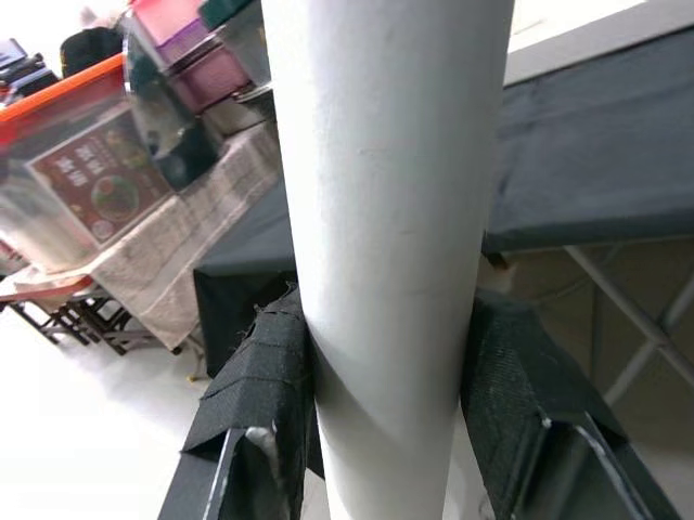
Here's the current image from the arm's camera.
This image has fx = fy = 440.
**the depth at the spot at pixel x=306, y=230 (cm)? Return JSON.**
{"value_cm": 7.2}

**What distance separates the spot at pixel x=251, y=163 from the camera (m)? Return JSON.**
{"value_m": 1.086}

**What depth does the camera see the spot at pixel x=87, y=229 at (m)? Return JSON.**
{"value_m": 0.841}

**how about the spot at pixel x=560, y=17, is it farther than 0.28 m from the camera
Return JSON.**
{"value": true}

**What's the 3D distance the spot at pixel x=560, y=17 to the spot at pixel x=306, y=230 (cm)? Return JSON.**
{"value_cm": 58.0}

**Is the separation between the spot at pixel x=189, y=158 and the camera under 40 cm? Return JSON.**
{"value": false}

